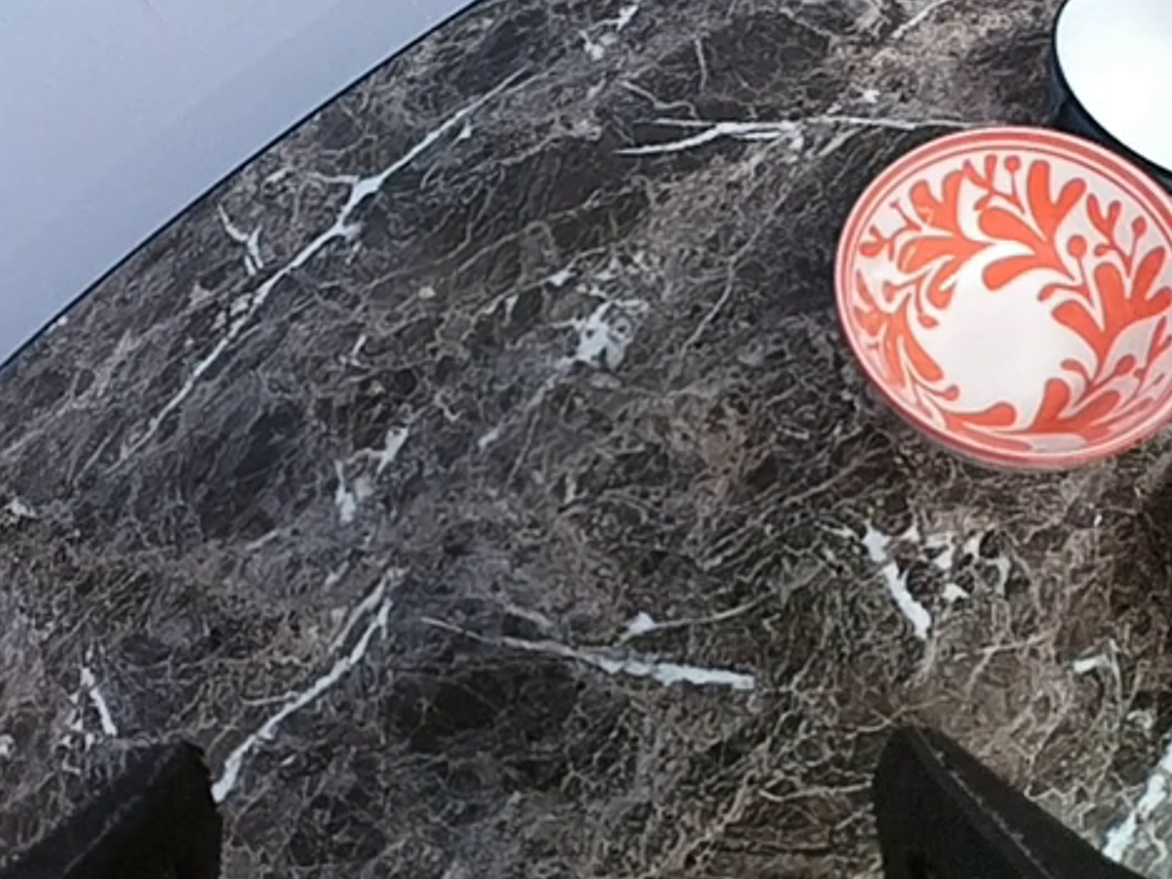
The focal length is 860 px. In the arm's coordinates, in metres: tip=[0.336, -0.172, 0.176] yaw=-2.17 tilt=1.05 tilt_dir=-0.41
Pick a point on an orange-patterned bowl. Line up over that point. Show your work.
Orange-patterned bowl: pixel (1020, 279)
Where the gripper would land: (729, 824)
Offset right in the picture: about 0.122 m
Offset up in the picture: about 0.153 m
Picture right, in the arm's axes = (cos(yaw), sin(yaw)) = (cos(-2.17), sin(-2.17)) = (-0.564, -0.826)
Picture up, in the arm's axes = (-sin(yaw), cos(yaw)) = (0.826, -0.564)
Move = offset right * picture right + offset up * picture up = 0.122 * (-0.564, -0.826) + 0.153 * (0.826, -0.564) = (0.058, -0.187) m
New position = tip + move = (0.336, -0.172) + (0.058, -0.187) = (0.394, -0.359) m
Distance to move = sqrt(0.058^2 + (-0.187)^2) = 0.196 m
Lined up before moving (within 0.02 m)? 0.196 >= 0.02, so no
